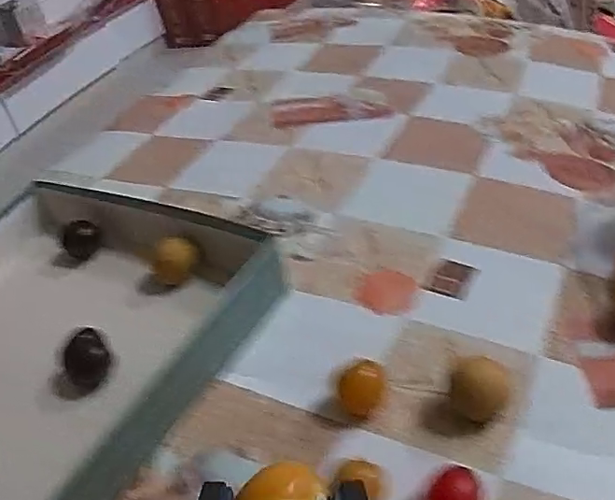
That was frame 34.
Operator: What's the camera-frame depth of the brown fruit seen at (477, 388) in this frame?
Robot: About 8.1 inches.
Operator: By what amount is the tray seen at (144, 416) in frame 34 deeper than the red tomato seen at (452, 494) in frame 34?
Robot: About 1.4 inches.
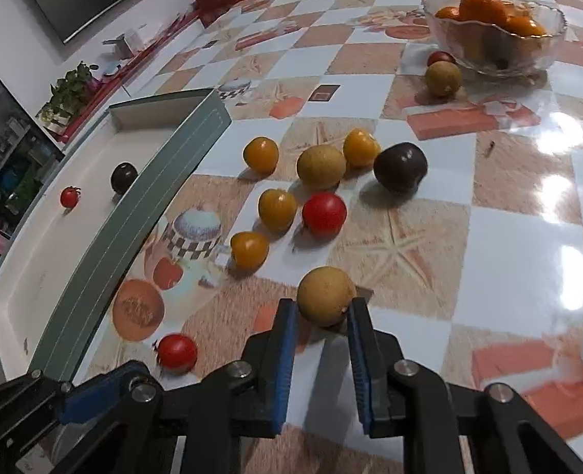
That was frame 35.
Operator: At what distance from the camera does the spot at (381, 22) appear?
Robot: About 11.3 inches.
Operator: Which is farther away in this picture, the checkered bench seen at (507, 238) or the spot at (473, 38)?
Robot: The spot at (473, 38).
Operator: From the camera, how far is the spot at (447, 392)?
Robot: About 2.6 inches.
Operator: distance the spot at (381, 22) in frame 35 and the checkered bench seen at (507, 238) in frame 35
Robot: About 11.5 inches.
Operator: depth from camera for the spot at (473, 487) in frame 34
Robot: About 7.0 inches.
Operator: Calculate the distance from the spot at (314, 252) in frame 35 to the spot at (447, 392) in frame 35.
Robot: About 4.1 inches.
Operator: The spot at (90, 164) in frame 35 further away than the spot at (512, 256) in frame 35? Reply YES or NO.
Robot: YES.
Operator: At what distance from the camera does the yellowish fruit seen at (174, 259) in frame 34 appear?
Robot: About 11.6 inches.
